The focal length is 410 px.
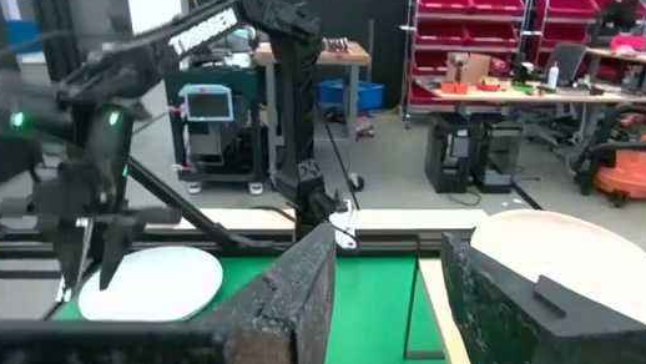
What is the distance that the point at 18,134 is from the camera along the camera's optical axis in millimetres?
404

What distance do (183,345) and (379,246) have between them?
0.70 metres

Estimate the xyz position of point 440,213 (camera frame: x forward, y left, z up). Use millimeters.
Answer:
(844, -250, -67)

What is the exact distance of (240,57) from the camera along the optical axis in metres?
2.56

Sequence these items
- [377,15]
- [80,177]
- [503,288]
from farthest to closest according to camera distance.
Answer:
[377,15], [80,177], [503,288]

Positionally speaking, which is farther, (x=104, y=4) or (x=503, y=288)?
(x=104, y=4)

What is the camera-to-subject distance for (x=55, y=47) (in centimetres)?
58.6

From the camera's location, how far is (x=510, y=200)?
8.962 feet

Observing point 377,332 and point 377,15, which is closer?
point 377,332

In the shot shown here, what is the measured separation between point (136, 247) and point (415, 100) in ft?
11.19

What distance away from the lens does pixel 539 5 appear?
146.13 inches

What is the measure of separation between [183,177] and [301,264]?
9.383 ft

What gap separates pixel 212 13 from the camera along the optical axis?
1.658ft

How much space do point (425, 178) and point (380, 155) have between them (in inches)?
21.80

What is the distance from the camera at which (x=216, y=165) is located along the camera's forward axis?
113.93 inches

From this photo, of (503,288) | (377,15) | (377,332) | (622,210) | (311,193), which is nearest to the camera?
(503,288)

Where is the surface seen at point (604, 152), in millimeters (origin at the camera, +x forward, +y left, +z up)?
(2658, -1936, 200)

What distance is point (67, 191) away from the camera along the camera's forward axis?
0.41 m

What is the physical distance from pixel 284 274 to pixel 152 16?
504.0 centimetres

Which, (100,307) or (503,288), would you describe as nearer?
(503,288)

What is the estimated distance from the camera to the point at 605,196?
2761 mm

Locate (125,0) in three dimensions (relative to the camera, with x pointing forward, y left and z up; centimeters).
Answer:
(431.9, 210.2, 193.4)

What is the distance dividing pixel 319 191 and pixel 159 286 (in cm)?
29.0
